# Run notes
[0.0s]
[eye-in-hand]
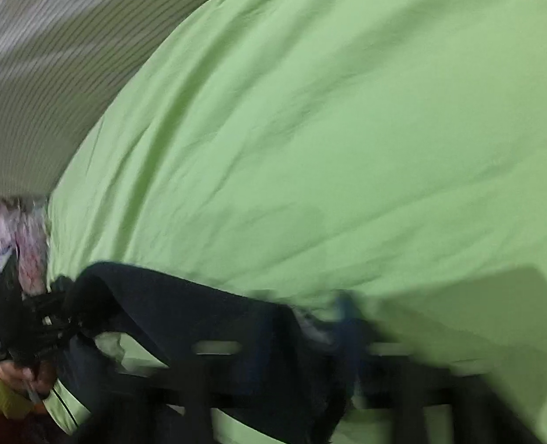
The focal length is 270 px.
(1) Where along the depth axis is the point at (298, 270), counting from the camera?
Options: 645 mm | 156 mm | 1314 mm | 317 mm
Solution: 156 mm
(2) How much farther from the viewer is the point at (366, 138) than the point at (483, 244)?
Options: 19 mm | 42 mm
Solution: 42 mm
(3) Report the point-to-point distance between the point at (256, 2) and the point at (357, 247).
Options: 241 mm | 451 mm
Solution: 241 mm
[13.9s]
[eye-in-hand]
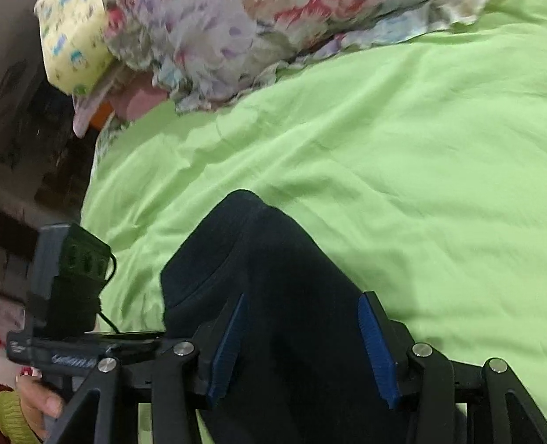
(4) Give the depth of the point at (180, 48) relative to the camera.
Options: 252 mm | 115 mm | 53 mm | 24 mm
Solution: 252 mm
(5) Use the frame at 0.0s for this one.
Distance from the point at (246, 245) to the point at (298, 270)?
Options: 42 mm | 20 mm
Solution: 42 mm
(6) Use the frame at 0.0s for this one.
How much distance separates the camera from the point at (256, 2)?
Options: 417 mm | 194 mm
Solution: 194 mm
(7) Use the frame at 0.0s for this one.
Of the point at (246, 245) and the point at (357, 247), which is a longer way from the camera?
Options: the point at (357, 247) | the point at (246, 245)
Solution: the point at (246, 245)
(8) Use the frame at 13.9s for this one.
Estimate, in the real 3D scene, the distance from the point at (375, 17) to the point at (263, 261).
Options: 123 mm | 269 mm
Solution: 269 mm
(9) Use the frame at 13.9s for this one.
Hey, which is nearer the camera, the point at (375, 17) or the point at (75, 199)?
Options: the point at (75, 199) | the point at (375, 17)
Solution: the point at (375, 17)
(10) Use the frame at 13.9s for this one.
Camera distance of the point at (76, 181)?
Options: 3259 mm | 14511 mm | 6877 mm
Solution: 3259 mm
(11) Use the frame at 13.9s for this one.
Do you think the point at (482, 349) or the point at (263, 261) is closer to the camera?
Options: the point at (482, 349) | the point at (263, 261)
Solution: the point at (482, 349)
